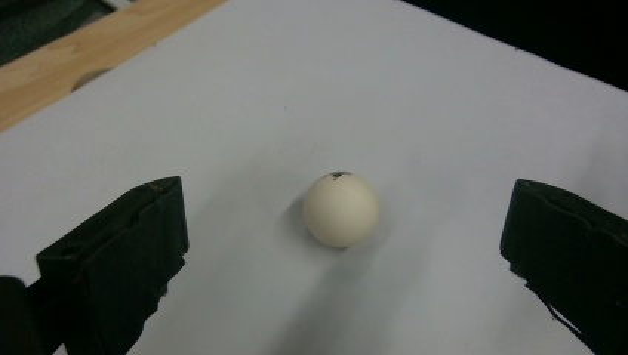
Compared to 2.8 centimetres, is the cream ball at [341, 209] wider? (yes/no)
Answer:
Yes
